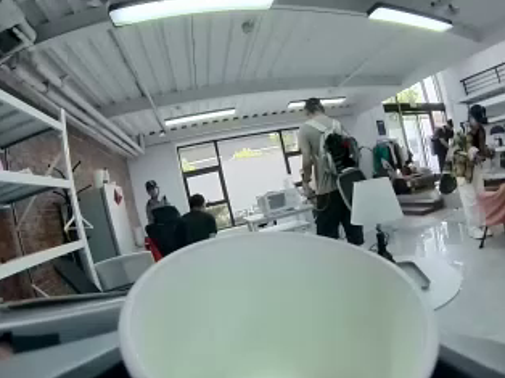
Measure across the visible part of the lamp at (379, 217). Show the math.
Actual size ≈ 18.5 cm
Edge pixels: (351, 215), (399, 219)
Size in pixels = √((399 − 351)² + (219 − 215)²) = 48 px
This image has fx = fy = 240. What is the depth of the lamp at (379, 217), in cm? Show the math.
Depth = focal length × actual size / size in pixels = 240 × 18.5 / 48 = 92.5 cm
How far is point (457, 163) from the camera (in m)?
2.306
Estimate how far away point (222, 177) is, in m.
5.154
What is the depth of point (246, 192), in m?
5.290
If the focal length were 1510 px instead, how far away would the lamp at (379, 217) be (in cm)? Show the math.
Depth = focal length × actual size / size in pixels = 1510 × 18.5 / 48 = 582.0 cm
